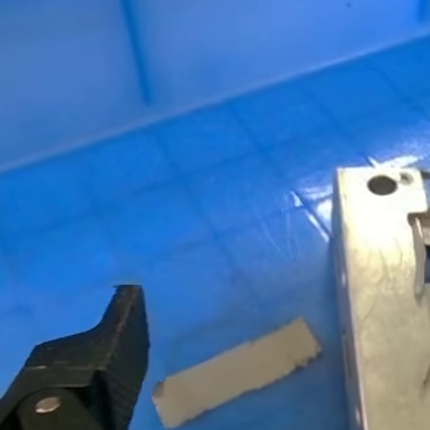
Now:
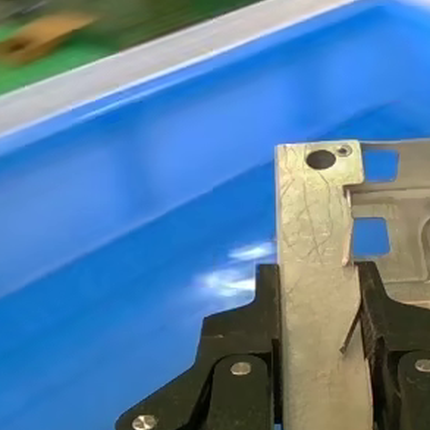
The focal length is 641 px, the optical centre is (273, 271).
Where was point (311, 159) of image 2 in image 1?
moved
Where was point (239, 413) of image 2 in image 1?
on the gripper
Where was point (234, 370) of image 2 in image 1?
on the gripper
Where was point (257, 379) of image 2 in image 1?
on the gripper
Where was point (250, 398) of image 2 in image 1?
on the gripper
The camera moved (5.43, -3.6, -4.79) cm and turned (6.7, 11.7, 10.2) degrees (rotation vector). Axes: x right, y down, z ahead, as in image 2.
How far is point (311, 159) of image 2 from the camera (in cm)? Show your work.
Same point in image 1: it moved, so can't triangulate
Depth ≈ 19.2 cm
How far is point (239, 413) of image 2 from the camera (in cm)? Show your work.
Same point in image 1: it moves with the camera, so can't triangulate
Depth ≈ 11.1 cm
